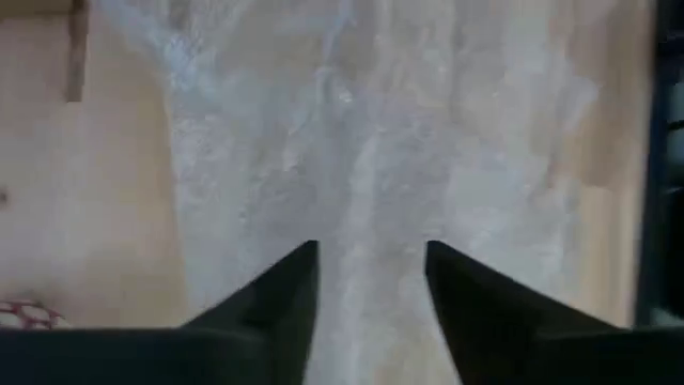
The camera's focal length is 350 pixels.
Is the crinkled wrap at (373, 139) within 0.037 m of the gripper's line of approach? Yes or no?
yes
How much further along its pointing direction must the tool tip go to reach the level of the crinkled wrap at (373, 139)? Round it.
roughly 11 cm
